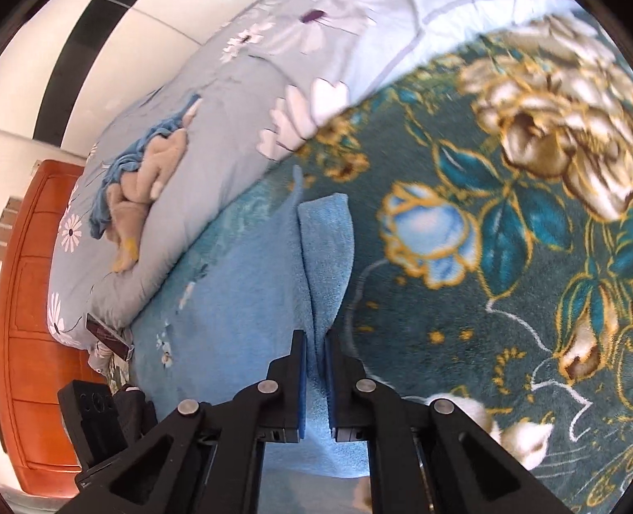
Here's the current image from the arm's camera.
| camera range to point x=153, y=88 | 1001 mm |
| the quilt seen at x=180, y=153 depth value | 386 mm |
| point x=336, y=247 camera range | 150 mm |
| point x=356, y=285 depth estimate | 193 mm |
| measured distance point x=441, y=292 to the quilt seen at x=180, y=153 | 457 mm |
| point x=413, y=409 depth estimate | 69 mm |
| dist point x=197, y=168 to point x=413, y=409 | 372 mm |
